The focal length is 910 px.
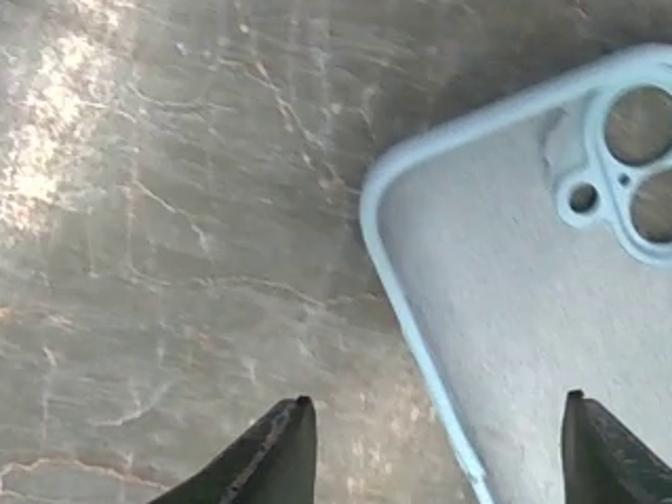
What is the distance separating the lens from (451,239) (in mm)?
187

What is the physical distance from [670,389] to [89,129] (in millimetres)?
133

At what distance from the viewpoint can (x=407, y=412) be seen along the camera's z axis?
197 mm

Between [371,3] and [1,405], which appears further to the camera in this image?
[1,405]

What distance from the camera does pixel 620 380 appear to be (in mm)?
196

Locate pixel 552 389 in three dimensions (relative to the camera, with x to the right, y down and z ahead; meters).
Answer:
(0.048, 0.030, 0.196)

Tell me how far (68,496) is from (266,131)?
0.09 m

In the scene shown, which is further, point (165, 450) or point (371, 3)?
point (165, 450)

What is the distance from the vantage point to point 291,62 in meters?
0.18

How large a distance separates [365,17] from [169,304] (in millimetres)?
69

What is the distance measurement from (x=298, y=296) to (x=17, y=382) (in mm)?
60

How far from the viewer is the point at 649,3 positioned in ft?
0.57

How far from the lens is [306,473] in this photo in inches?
5.25

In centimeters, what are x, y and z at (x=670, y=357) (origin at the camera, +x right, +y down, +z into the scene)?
(7.5, 2.3, 19.4)

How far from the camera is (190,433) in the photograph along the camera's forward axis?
198 mm

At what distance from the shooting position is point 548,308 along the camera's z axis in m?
0.19

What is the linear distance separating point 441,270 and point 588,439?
75 millimetres

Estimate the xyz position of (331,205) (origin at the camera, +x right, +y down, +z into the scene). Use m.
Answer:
(0.000, -0.009, 0.185)

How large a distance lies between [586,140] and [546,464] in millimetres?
74

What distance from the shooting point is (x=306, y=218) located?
18.5cm

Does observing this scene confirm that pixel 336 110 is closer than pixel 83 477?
Yes
